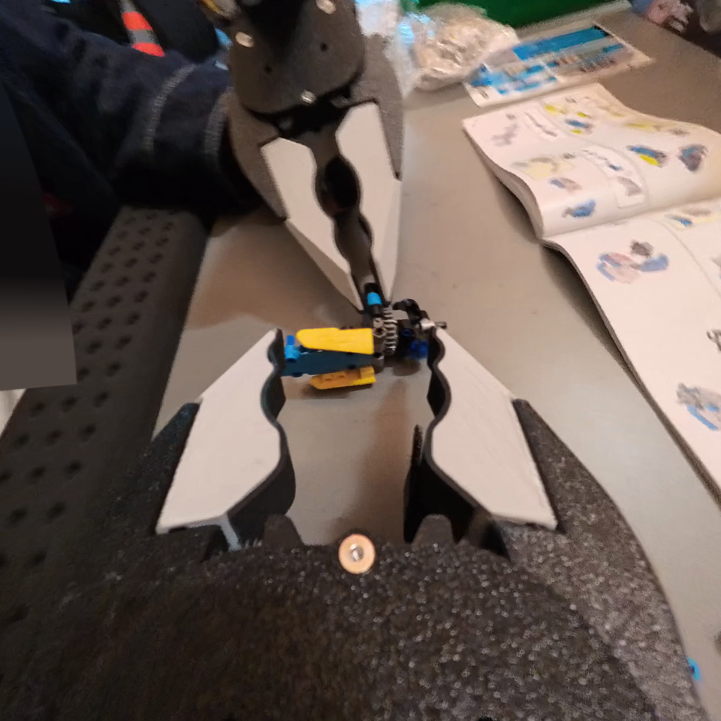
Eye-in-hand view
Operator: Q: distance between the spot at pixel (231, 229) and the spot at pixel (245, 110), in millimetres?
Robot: Roughly 144 millimetres.
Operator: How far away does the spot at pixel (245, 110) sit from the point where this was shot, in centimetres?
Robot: Roughly 16 centimetres.
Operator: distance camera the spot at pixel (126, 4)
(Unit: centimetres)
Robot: Roughly 167 centimetres.
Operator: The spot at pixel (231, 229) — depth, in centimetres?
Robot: Roughly 29 centimetres.
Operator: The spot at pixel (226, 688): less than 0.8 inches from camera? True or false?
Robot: False.
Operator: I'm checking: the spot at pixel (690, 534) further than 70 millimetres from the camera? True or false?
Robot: True.
